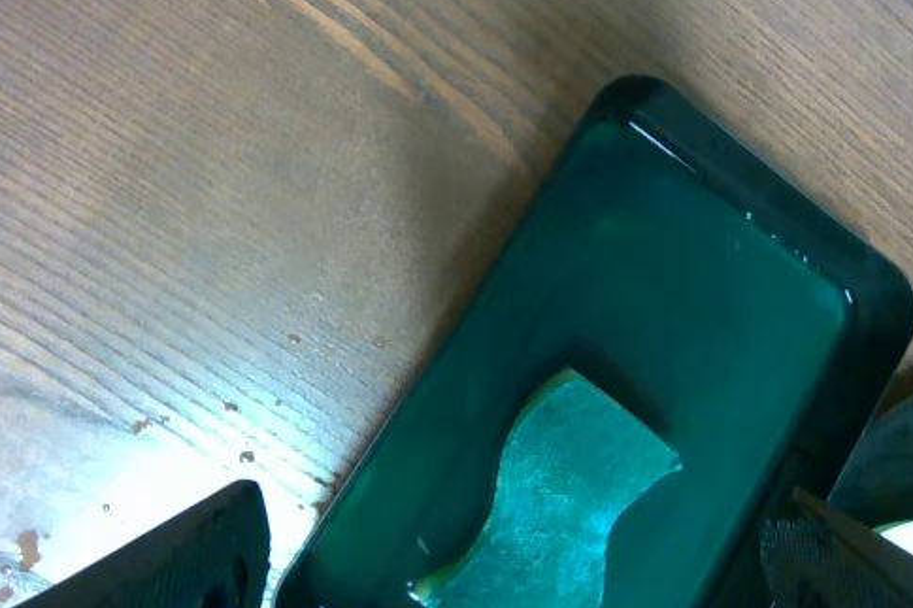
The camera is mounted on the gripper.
Q1. As seen in the frame, on which horizontal side of the fingertips is the dark green tray at 678,282?
A1. right

Q2. Which side should the gripper move toward to increase its distance from the green sponge at 585,457?
A2. left

Q3. On screen, relative to the green sponge at 585,457, is the dark green tray at 678,282 up or down?
A3. up

Q4. If the gripper moves 8.8 centimetres straight forward, do its fingertips overshoot the position level with the dark green tray at 678,282? Yes or no?
A4. no

